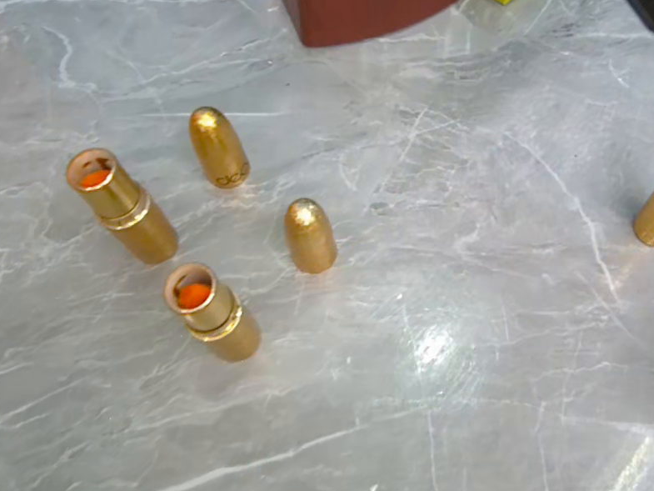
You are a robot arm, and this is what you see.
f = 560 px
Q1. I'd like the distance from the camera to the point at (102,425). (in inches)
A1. It's roughly 9.5 in from the lens.

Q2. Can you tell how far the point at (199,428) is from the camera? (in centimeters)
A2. It's roughly 23.6 cm from the lens.

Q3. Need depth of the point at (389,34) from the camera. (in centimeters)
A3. Maybe 30.0 cm.

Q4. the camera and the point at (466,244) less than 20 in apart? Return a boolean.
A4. True

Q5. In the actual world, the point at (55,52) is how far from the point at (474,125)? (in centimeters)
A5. That's roughly 21.3 cm.

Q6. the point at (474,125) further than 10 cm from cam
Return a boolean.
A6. True

